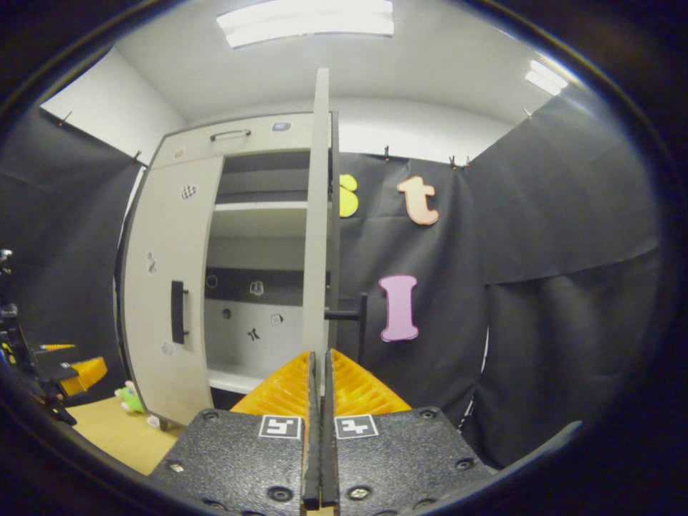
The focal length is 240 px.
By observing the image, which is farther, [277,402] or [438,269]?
[438,269]

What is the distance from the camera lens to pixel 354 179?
3.281ft

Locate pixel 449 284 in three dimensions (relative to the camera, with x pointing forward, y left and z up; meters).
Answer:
(0.928, -0.466, -0.125)

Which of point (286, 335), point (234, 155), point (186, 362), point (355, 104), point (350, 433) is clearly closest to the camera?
point (350, 433)

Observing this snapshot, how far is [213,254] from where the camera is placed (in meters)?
0.663

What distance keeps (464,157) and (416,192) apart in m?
0.532

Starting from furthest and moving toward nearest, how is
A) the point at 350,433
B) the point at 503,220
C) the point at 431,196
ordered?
the point at 431,196 > the point at 503,220 > the point at 350,433

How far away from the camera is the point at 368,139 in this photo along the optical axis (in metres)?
1.199

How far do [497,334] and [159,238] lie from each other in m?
1.249

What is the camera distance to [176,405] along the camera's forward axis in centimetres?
33.1

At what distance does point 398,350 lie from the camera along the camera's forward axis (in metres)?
0.871

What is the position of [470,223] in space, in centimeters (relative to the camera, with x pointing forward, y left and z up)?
(98.8, -61.8, 18.8)

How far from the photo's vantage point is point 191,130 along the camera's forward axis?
46.9 centimetres

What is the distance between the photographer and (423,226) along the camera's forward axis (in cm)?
98.2

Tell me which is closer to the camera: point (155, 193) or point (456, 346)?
point (155, 193)

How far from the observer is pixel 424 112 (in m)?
1.377

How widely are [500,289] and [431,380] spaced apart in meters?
0.544

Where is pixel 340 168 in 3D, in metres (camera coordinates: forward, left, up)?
(1.022, 0.006, 0.481)

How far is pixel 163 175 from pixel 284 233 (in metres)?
0.398

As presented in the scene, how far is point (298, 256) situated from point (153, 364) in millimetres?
534

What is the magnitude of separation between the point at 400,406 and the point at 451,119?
6.728ft

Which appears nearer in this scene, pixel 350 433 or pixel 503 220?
pixel 350 433

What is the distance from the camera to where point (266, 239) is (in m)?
0.675
